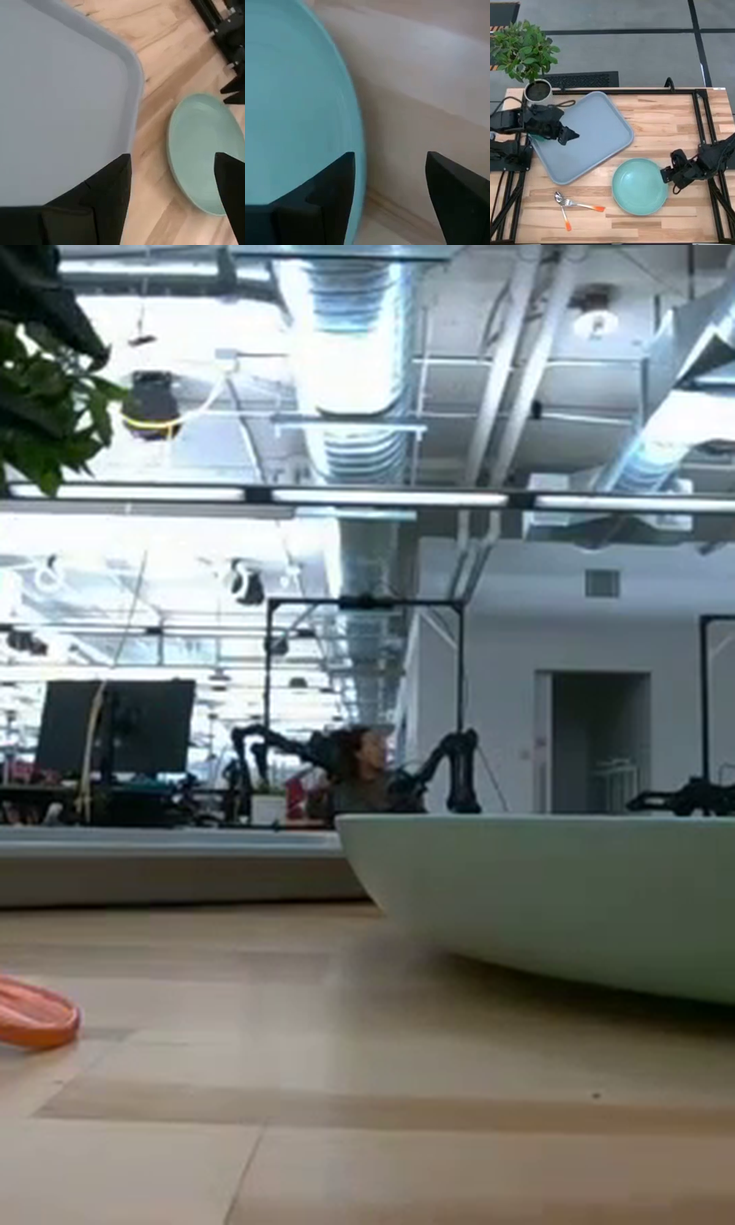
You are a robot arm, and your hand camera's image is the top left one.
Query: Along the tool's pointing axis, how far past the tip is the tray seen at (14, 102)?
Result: 6.8 inches
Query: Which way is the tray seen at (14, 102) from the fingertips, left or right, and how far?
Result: 7.3 inches left
